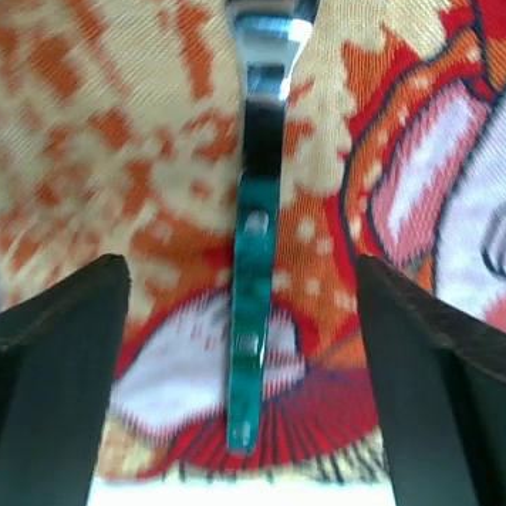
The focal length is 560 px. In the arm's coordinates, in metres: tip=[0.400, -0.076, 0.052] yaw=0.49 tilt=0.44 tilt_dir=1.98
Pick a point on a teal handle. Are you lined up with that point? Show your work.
Teal handle: pixel (260, 191)
Spot straight below the gripper: (240, 242)
Gap right in the picture ~ 0.006 m
Gap up in the picture ~ 0.016 m
Picture right, in the arm's axes = (cos(yaw), sin(yaw)) = (cos(0.49), sin(0.49)) = (0.882, 0.471)
Picture up, in the arm's axes = (-sin(yaw), cos(yaw)) = (-0.471, 0.882)
Move = gap right * picture right + gap up * picture up = 0.006 * (0.882, 0.471) + 0.016 * (-0.471, 0.882) = (-0.002, 0.017) m
Target = tip + move = (0.400, -0.076) + (-0.002, 0.017) = (0.398, -0.059) m
Distance to move = sqrt((-0.002)**2 + 0.017**2) = 0.017 m
Lined up (within 0.02 m)? 0.017 < 0.02, so yes
